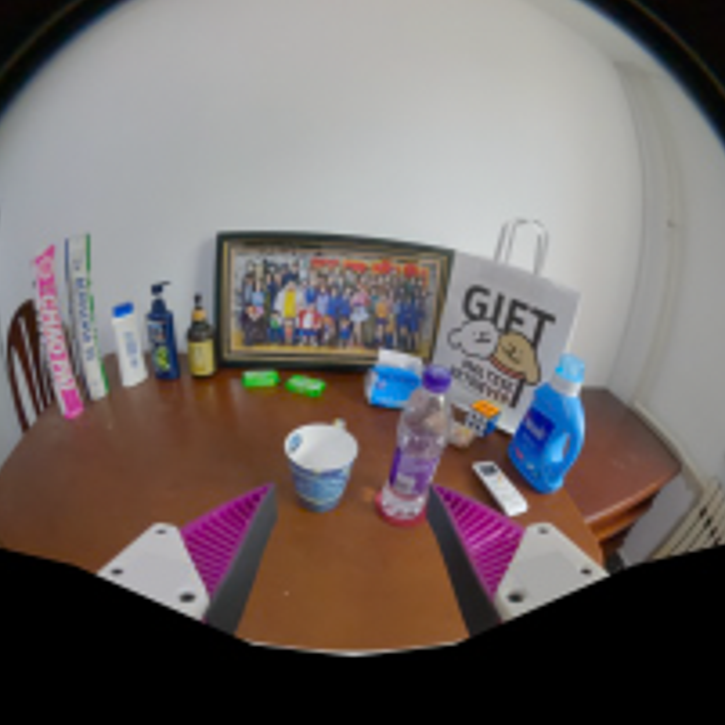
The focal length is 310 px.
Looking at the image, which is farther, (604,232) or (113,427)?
(604,232)

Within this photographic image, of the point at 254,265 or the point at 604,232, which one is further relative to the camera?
the point at 604,232

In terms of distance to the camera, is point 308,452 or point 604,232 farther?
point 604,232

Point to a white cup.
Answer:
(322, 463)

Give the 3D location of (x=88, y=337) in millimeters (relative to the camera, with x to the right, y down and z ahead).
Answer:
(-605, -61, 492)

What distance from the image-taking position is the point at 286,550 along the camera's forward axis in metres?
0.35

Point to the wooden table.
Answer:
[167, 456]

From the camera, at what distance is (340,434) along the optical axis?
0.43 m

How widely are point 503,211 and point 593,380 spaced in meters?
0.89

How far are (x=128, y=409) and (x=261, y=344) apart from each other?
1.230 ft

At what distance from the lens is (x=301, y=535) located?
1.228ft

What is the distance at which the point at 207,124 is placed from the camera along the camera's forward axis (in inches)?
22.15

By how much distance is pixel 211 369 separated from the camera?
70.6 centimetres

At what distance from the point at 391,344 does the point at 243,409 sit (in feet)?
1.36

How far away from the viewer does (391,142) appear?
677 mm

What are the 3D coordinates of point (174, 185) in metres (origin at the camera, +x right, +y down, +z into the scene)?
(-0.491, -0.473, 0.621)

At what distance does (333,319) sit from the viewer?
2.584 ft

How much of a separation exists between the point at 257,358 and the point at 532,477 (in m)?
0.69

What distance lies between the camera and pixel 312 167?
0.68 meters
